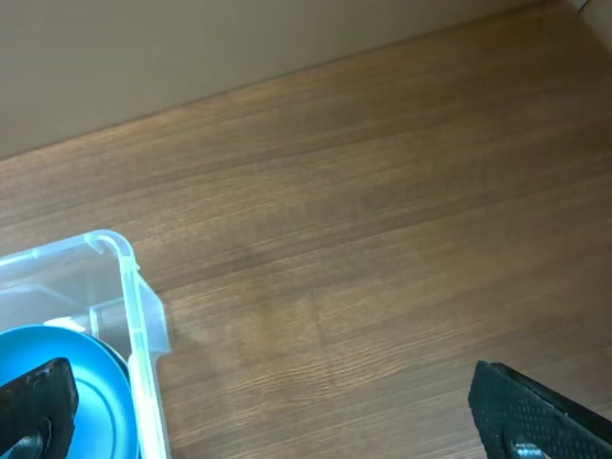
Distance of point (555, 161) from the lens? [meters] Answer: 0.501 m.
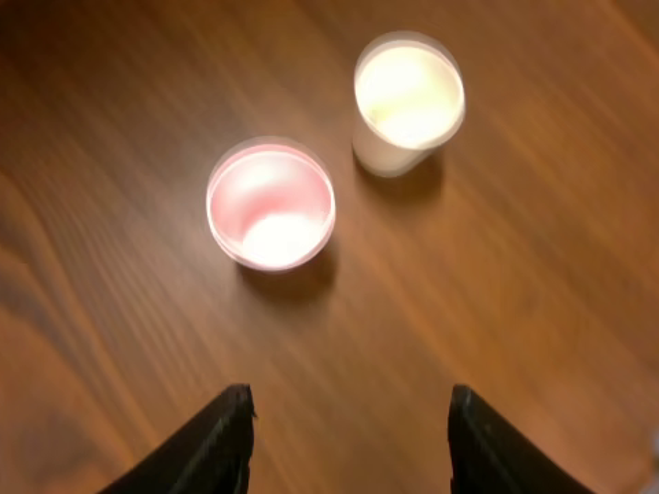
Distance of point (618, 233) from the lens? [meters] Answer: 0.388 m.
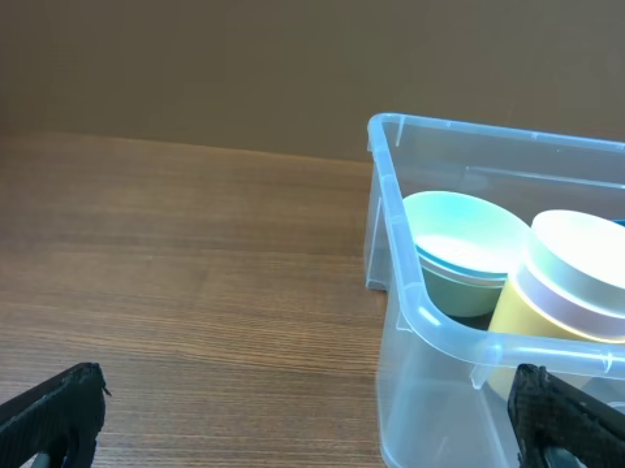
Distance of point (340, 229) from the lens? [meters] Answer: 0.462 m.
